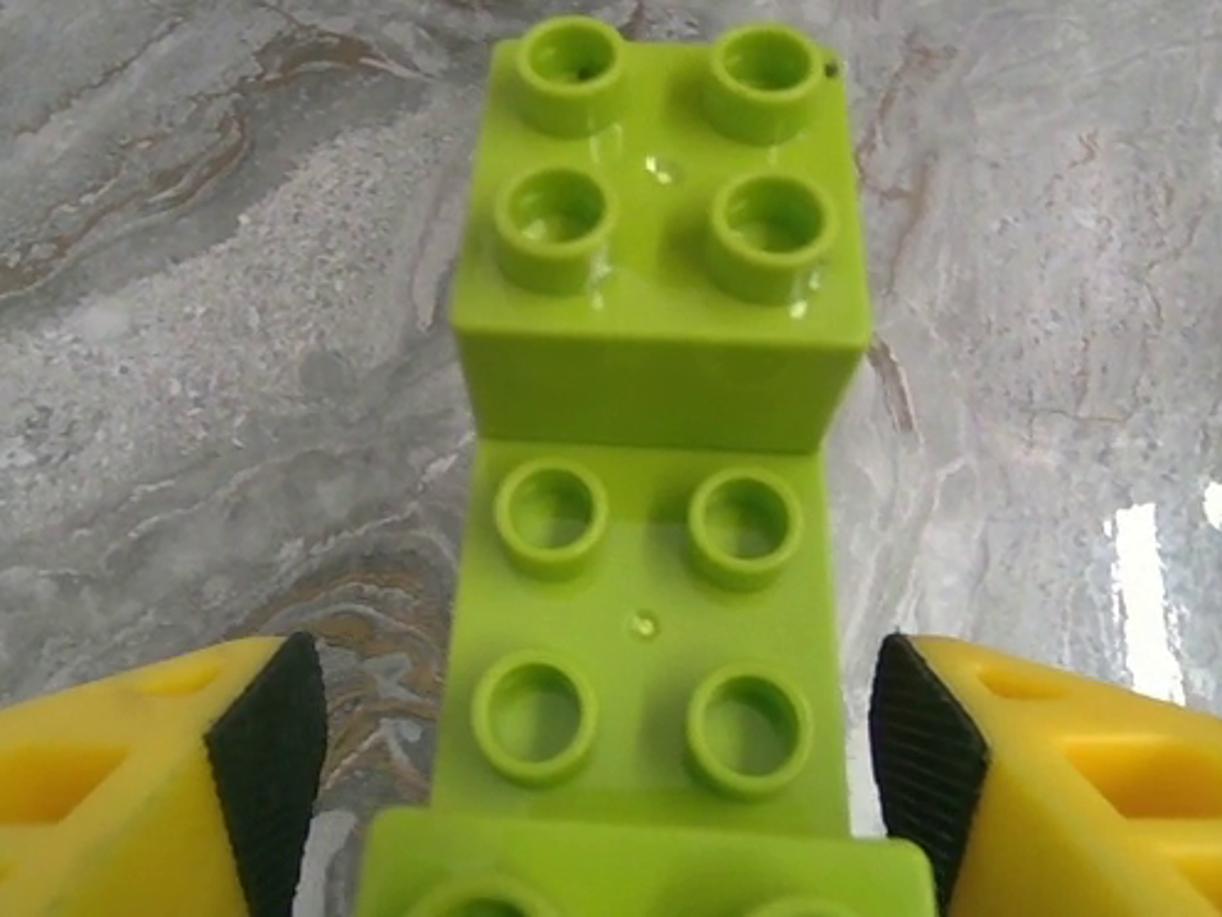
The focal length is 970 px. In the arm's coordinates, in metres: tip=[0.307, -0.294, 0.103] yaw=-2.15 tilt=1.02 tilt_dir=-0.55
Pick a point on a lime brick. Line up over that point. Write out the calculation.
Lime brick: pixel (645, 677)
Going straight down, the gripper lands at: (596, 691)
Offset right in the picture ≈ 0.005 m
Offset up in the picture ≈ -0.004 m
Picture right, in the arm's axes = (cos(yaw), sin(yaw)) = (cos(-2.15), sin(-2.15)) = (-0.547, -0.837)
Picture up, in the arm's axes = (-sin(yaw), cos(yaw)) = (0.837, -0.547)
Move = offset right · picture right + offset up · picture up = 0.005 · (-0.547, -0.837) + (-0.004) · (0.837, -0.547) = (-0.006, -0.002) m
Goal = tip + move = (0.307, -0.294) + (-0.006, -0.002) = (0.301, -0.296) m
Length of the move = √((-0.006)² + (-0.002)²) = 0.006 m
Lined up to begin with (within 0.02 m)? 0.006 < 0.02, so yes
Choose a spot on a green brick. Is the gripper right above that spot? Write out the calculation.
Green brick: pixel (660, 271)
Going straight down, the gripper lands at: (596, 691)
Offset right in the picture ≈ 0.007 m
Offset up in the picture ≈ 0.022 m
Picture right, in the arm's axes = (cos(yaw), sin(yaw)) = (cos(-2.15), sin(-2.15)) = (-0.547, -0.837)
Picture up, in the arm's axes = (-sin(yaw), cos(yaw)) = (0.837, -0.547)
Move = offset right · picture right + offset up · picture up = 0.007 · (-0.547, -0.837) + 0.022 · (0.837, -0.547) = (0.015, -0.018) m
Goal = tip + move = (0.307, -0.294) + (0.015, -0.018) = (0.322, -0.312) m
Length of the move = √(0.015² + (-0.018)²) = 0.023 m
Lined up (within 0.02 m)? 0.023 ≥ 0.02, so no
